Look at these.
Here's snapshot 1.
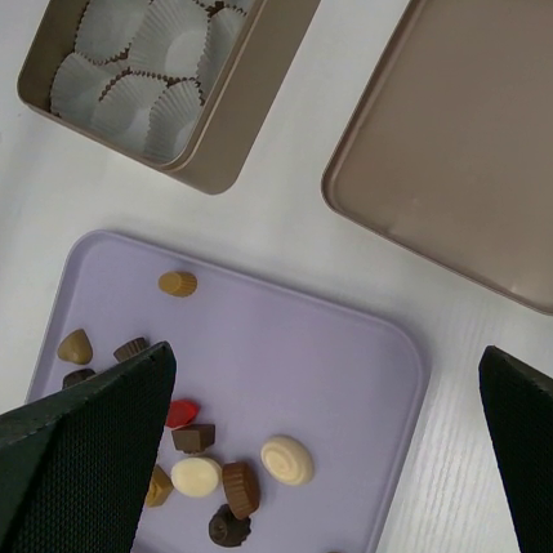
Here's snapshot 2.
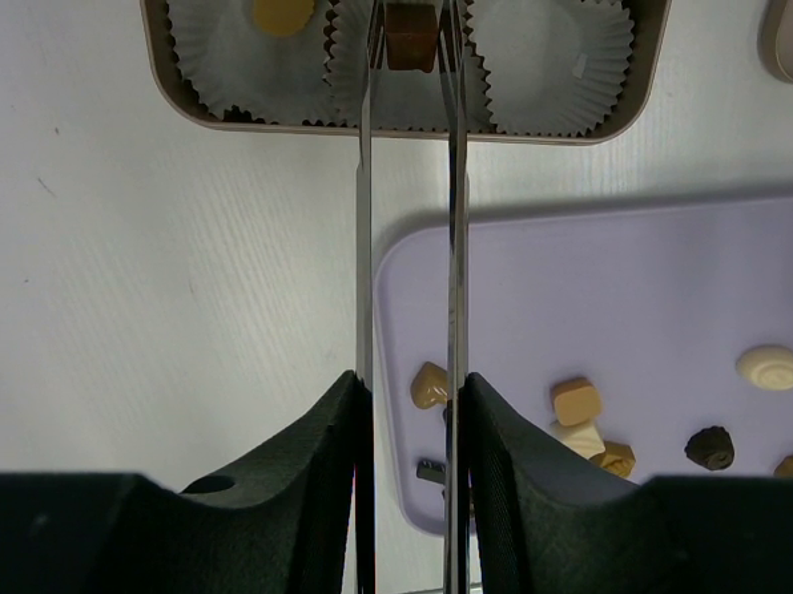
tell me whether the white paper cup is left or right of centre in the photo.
right
